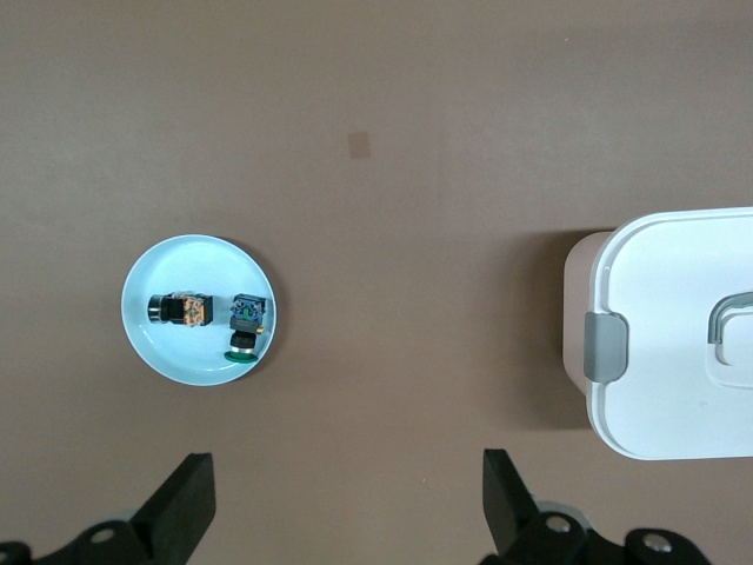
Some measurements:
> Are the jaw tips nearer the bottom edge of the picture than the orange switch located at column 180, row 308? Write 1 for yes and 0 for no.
1.
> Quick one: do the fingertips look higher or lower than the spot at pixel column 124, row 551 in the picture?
The fingertips are higher in the picture.
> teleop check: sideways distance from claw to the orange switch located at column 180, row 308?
Roughly 0.222 metres left for the orange switch located at column 180, row 308.
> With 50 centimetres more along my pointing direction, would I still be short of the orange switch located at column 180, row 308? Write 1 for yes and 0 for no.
0
